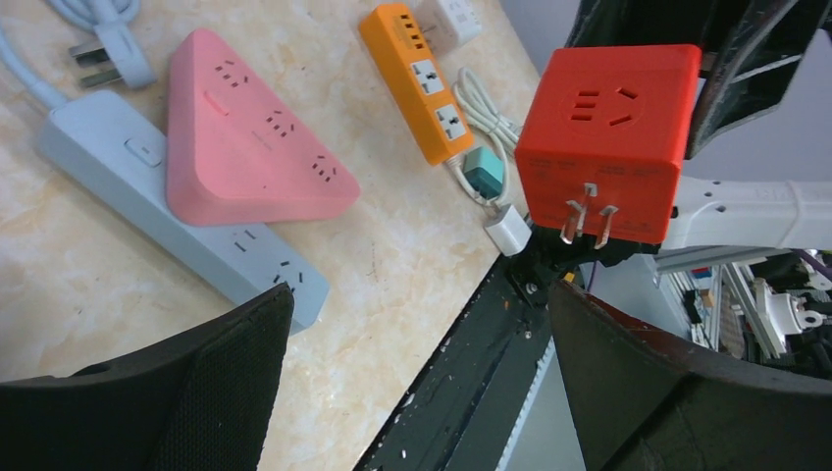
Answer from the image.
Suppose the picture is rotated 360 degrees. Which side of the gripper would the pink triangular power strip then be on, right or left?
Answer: Left.
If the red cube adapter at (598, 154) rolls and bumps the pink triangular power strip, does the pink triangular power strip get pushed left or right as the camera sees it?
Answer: Left.
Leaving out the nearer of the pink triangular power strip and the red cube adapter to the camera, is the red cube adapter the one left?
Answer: No.
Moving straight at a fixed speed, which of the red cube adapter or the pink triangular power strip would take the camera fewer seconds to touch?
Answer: The red cube adapter.
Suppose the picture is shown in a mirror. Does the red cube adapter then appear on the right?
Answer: No.
